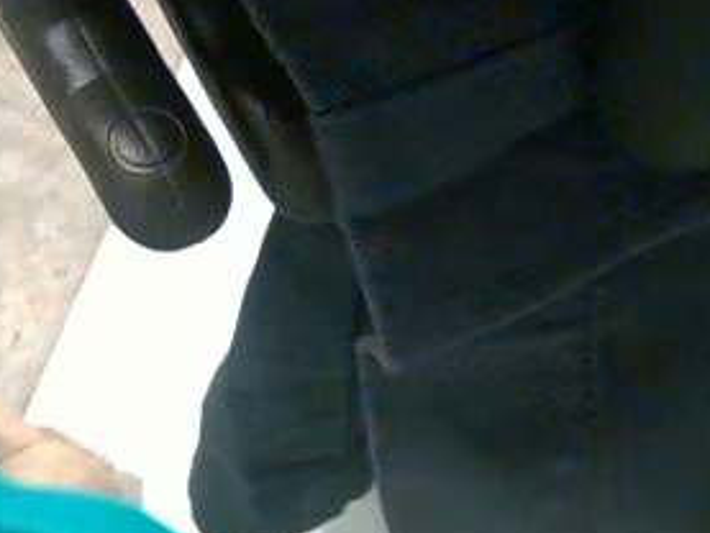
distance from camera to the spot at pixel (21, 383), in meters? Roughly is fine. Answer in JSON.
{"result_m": 0.60}
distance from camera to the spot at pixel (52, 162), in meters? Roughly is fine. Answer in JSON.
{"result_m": 0.61}
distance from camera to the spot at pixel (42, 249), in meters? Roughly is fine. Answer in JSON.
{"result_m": 0.61}
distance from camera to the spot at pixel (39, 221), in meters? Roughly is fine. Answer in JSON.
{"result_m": 0.61}
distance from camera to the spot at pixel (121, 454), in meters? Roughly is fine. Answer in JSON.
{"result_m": 0.43}
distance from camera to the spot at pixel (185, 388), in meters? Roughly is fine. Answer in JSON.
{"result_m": 0.40}
